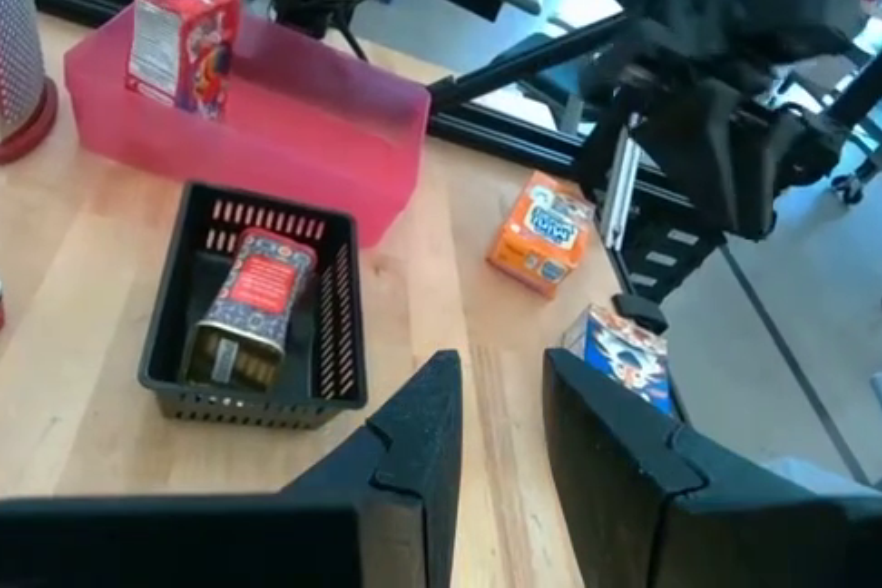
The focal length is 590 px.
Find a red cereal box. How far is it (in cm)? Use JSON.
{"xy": [187, 8], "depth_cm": 38.2}
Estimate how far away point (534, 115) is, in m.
0.772
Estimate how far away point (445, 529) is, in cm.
7.7
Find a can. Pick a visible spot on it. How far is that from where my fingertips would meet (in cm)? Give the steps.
Where the fingertips would meet: pixel (498, 370), depth ≈ 11.0 cm
Can: pixel (235, 352), depth ≈ 30.4 cm
Ahead = object depth - fingertip depth = 30.4 - 11.0 = 19.4 cm
Right of the fingertips ≈ -11.9 cm
Down from the fingertips ≈ 2.5 cm
Distance = √(ahead² + right² + down²) = √(19.4² + (-11.9)² + 2.5²) = 22.9 cm
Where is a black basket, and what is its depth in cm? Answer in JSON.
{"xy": [327, 316], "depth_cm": 38.3}
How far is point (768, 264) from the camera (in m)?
2.741
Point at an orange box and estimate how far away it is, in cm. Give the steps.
Position in the image: (541, 240)
Opposite edges: (510, 213), (582, 256)
Size in the image = √((582 - 510)² + (256 - 213)²) = 84 px
Real size ≈ 7.3 cm
Distance from the camera = focal length · real size / size in the image = 590 · 7.3 / 84 = 51.3 cm
